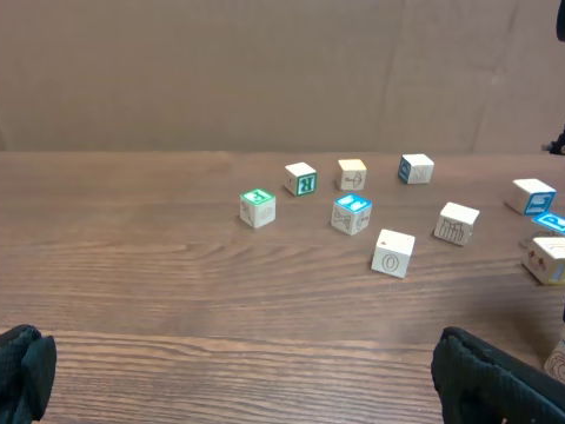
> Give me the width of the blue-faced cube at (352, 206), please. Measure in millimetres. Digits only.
38
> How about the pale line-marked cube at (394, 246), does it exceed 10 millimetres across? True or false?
True
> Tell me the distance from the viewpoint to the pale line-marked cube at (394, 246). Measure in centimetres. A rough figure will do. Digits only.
34
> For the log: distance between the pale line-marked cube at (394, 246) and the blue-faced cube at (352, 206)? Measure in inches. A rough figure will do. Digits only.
3
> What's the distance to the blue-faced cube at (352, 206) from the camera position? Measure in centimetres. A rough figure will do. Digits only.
40
